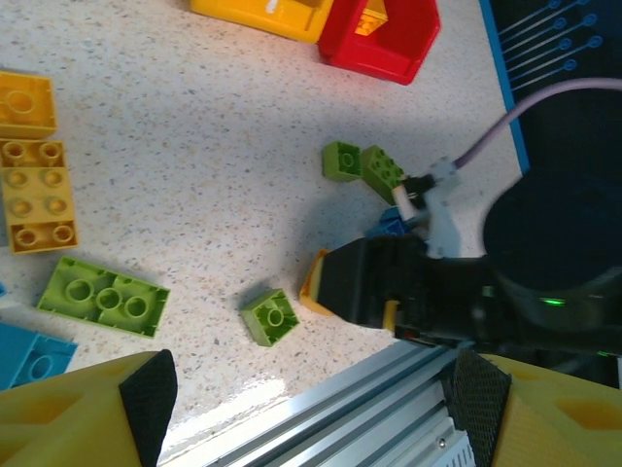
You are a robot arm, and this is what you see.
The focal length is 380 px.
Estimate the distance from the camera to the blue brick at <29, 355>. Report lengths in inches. 7.6
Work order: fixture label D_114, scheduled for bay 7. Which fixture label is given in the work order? D_114
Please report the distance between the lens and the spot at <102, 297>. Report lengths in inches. 8.7
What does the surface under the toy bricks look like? A pale, speckled tabletop
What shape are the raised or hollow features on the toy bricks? Round circles
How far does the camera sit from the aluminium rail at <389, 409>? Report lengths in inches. 14.6
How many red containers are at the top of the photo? One
